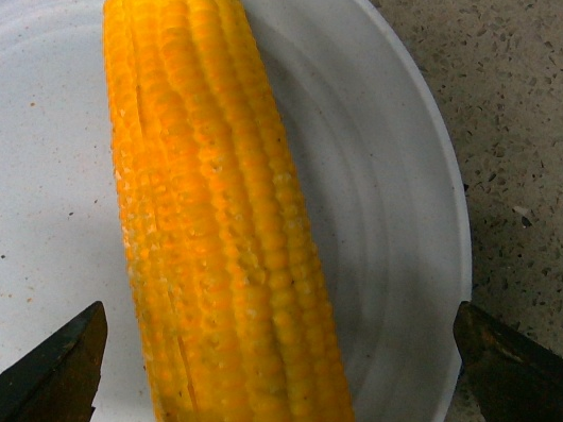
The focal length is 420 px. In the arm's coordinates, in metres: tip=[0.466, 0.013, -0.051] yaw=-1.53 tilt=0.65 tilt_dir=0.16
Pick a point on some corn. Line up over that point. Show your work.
Corn: pixel (226, 234)
Where the gripper would land: (269, 312)
Error right in the picture ≈ -0.009 m
Error up in the picture ≈ 0.017 m
Picture right, in the arm's axes = (cos(yaw), sin(yaw)) = (cos(-1.53), sin(-1.53)) = (0.041, -0.999)
Picture up, in the arm's axes = (-sin(yaw), cos(yaw)) = (0.999, 0.041)
Move = error right × picture right + error up × picture up = -0.009 × (0.041, -0.999) + 0.017 × (0.999, 0.041) = (0.017, 0.010) m
Goal = tip + move = (0.466, 0.013) + (0.017, 0.010) = (0.483, 0.023) m
Length of the move = √(0.017² + 0.010²) = 0.01972 m
Lined up to begin with (within 0.02 m)? 0.01972 < 0.02, so yes
